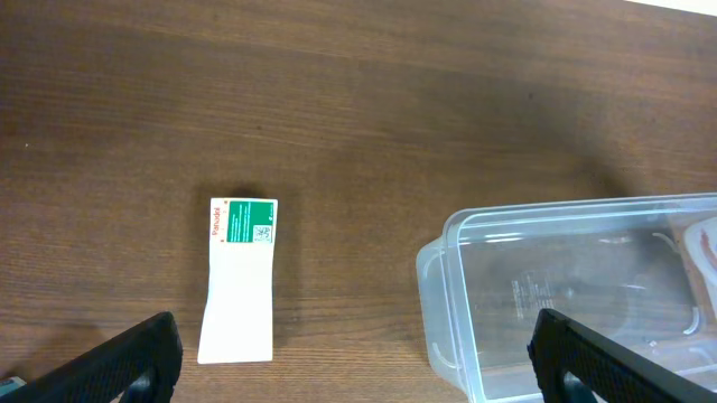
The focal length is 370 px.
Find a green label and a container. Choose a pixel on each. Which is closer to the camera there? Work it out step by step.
Green label: pixel (250, 213), depth ≈ 28.3 cm
Container: pixel (588, 259), depth ≈ 36.0 cm
Compare the depths: 28.3 < 36.0
Closer to the camera: green label
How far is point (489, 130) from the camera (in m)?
0.383
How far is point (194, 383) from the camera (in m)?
0.270
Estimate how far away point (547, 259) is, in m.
0.351
